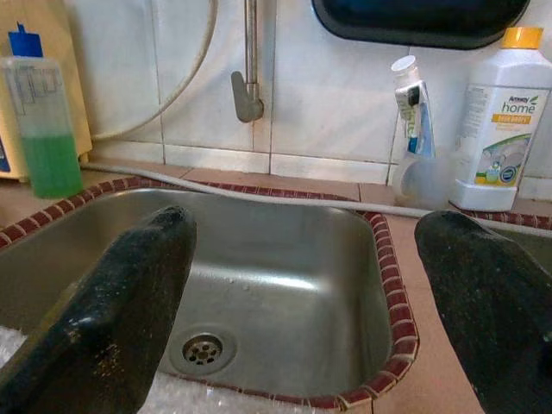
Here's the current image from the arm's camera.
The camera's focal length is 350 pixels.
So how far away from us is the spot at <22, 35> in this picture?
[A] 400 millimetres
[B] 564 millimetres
[A]
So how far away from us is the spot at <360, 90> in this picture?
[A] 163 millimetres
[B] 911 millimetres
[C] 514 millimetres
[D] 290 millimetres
[C]
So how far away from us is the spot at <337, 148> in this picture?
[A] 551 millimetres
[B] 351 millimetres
[A]
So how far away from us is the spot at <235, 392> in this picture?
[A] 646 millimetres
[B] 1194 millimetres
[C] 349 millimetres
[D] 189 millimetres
[D]
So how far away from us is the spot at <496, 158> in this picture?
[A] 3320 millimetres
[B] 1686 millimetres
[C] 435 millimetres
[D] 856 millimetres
[C]
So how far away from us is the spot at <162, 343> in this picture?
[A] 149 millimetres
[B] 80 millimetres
[B]
